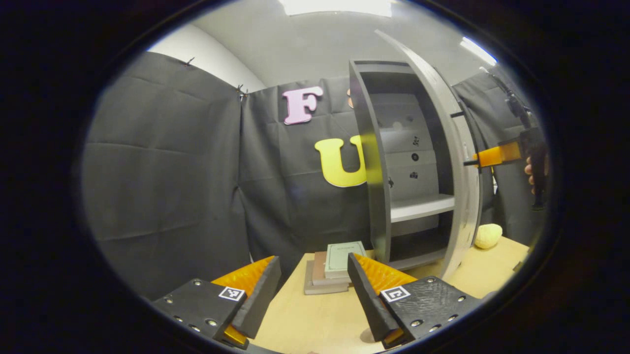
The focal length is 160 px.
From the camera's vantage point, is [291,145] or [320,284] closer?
[320,284]

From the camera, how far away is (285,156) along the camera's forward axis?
932 millimetres

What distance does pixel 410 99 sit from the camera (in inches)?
26.19

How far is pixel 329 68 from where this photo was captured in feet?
6.113

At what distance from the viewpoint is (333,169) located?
865mm

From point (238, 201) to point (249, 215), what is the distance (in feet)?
0.414

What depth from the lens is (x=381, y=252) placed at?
1.539 ft

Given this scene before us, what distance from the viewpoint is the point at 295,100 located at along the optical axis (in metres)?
0.970

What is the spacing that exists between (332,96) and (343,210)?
855mm

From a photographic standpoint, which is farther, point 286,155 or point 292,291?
point 286,155

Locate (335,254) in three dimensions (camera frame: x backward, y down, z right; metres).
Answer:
(-0.632, 0.390, 0.099)

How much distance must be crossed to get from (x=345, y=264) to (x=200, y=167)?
0.858 meters

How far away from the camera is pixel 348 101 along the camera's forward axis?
920mm

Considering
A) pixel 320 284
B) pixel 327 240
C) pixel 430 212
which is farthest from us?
pixel 327 240

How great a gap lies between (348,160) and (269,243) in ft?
2.534

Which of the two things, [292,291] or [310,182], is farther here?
[310,182]

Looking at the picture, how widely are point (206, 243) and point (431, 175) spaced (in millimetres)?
1203

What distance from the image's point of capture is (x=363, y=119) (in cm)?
52.3

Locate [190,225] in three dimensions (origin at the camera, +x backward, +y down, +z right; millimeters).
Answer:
(-532, 247, -576)

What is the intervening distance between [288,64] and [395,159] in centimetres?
226.4

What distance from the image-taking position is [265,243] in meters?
0.927

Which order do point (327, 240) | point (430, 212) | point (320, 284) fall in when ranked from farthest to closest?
point (327, 240)
point (320, 284)
point (430, 212)

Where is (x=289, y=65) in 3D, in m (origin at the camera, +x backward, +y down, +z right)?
(-1.753, -1.958, -0.375)
